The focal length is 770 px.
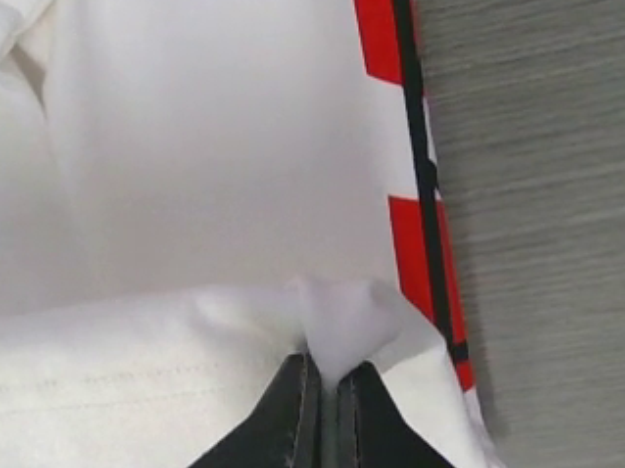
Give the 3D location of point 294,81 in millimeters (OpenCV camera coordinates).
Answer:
(-5, -47, 242)

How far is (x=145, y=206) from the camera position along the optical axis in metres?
0.266

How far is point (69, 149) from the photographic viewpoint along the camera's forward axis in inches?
10.53

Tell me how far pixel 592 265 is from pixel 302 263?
0.093 m

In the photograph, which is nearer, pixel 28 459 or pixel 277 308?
pixel 277 308

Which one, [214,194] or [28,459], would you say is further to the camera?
[214,194]

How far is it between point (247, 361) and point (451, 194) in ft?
0.357

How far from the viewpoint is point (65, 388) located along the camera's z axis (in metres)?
0.169

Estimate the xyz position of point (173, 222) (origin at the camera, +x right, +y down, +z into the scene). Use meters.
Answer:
(-0.047, -0.004, 0.264)

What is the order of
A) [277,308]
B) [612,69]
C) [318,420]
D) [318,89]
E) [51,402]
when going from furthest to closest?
[318,89]
[612,69]
[51,402]
[277,308]
[318,420]

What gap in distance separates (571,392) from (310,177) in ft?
0.364

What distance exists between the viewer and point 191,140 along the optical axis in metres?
0.256

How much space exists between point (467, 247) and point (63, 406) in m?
0.132

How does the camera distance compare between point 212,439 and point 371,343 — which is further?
point 212,439

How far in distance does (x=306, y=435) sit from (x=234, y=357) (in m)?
0.050

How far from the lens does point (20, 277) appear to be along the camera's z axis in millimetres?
286

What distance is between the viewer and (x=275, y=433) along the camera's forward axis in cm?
10.0

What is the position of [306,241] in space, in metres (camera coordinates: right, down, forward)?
(-0.002, 0.003, 0.254)

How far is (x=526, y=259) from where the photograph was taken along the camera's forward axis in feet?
0.786

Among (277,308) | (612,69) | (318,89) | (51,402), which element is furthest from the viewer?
(318,89)

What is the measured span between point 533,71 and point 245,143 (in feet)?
0.302

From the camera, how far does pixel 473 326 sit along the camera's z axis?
24.9 cm

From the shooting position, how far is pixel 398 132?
9.28 inches
